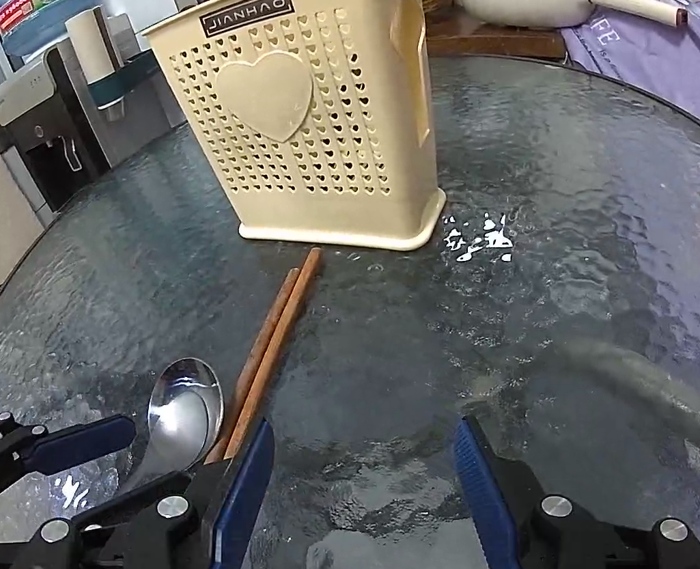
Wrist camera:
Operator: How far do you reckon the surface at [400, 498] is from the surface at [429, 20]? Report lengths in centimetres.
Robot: Around 88.8 cm.
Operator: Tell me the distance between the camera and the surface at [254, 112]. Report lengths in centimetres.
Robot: Around 20.2 cm.
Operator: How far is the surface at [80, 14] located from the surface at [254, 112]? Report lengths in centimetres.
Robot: Around 80.8 cm.
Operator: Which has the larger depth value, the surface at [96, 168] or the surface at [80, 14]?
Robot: The surface at [96, 168].
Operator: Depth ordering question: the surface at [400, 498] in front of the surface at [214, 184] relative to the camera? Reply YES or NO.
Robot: YES.
